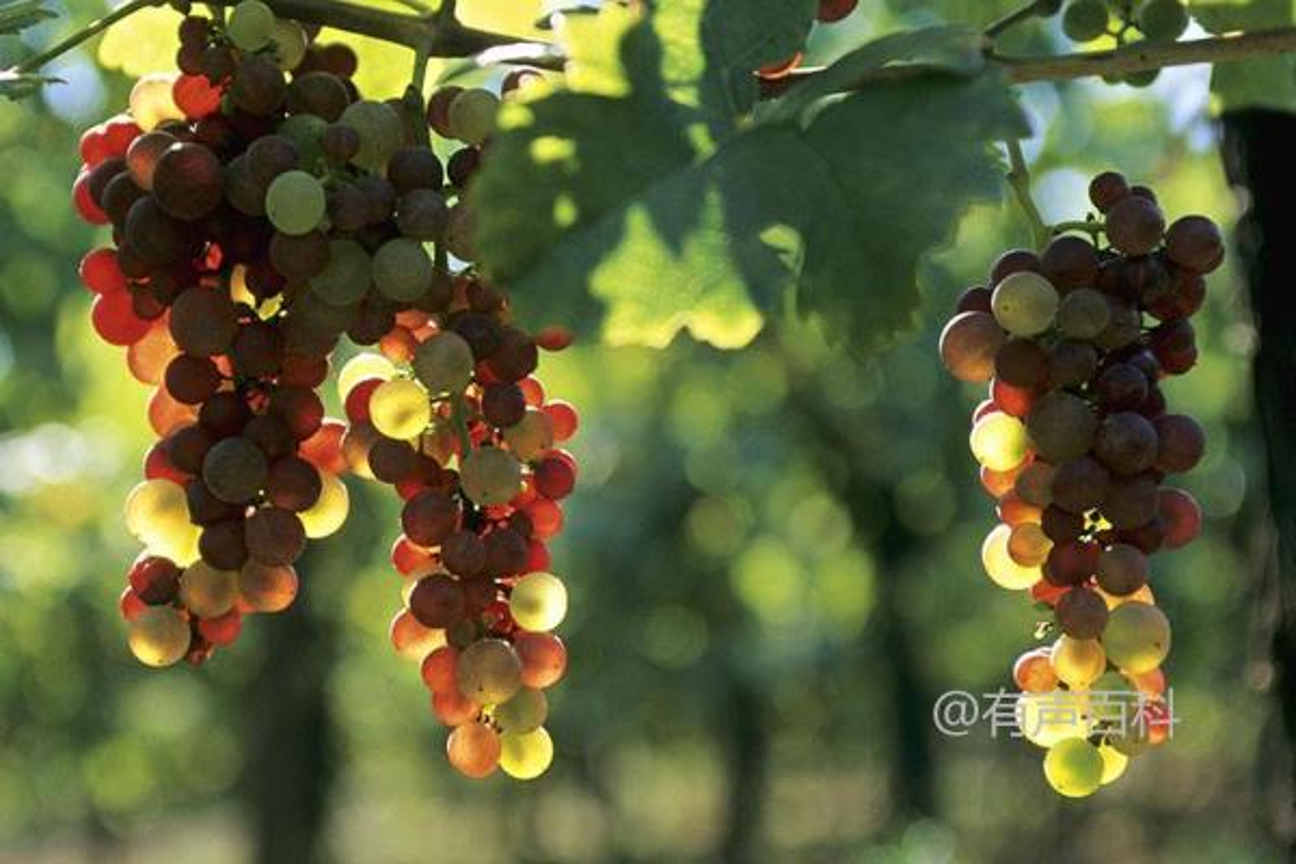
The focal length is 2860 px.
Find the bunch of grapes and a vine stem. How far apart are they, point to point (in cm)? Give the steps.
Bunch of grapes: at (1087, 463), depth ≈ 75.6 cm
Vine stem: at (1024, 193), depth ≈ 79.2 cm
Difference in the image plane ≈ 7.5 cm
Depth difference = 79.2 − 75.6 = 3.6 cm
Straight-line distance = √(difference in the image plane² + depth difference²) = √(7.5² + 3.6²) = 8.3 cm
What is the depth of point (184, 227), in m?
0.738
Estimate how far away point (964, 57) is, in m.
0.658
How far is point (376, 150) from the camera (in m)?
0.744
